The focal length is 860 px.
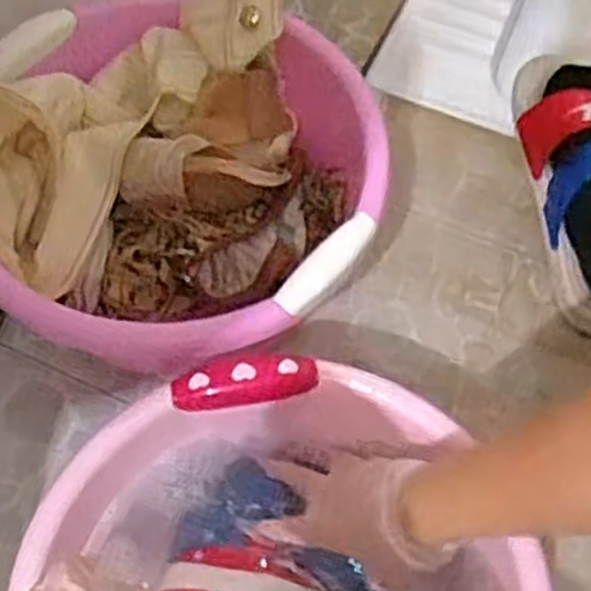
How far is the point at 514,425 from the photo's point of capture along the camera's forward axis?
71.7 cm

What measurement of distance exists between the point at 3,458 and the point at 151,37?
14.71 inches

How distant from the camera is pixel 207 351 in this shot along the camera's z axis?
608mm

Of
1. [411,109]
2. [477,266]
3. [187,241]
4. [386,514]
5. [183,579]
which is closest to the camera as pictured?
[386,514]

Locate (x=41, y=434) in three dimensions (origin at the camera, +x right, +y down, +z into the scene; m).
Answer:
(-0.216, 0.118, 0.718)

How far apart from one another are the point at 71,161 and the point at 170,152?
7.7 cm

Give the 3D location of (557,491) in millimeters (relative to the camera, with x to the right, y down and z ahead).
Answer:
(129, 97, 415)

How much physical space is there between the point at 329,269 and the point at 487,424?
209 millimetres

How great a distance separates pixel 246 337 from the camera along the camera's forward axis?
60.8 centimetres

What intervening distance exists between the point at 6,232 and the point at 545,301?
46.5 centimetres

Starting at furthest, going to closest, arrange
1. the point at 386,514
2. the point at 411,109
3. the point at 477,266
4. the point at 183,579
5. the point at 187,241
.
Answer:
the point at 411,109 → the point at 477,266 → the point at 187,241 → the point at 183,579 → the point at 386,514

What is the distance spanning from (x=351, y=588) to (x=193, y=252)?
0.979ft

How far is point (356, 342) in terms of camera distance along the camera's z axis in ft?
2.49

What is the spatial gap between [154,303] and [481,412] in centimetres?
29.2

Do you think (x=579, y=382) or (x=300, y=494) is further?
(x=579, y=382)

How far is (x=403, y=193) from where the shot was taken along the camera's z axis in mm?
832

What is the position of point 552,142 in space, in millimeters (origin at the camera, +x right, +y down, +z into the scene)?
(225, -132, 769)

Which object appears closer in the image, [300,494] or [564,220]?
[300,494]

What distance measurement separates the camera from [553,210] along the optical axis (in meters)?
0.76

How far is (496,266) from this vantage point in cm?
79.7

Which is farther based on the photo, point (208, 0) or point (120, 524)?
point (208, 0)

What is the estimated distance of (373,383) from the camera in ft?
1.93

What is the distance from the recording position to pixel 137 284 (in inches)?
27.49
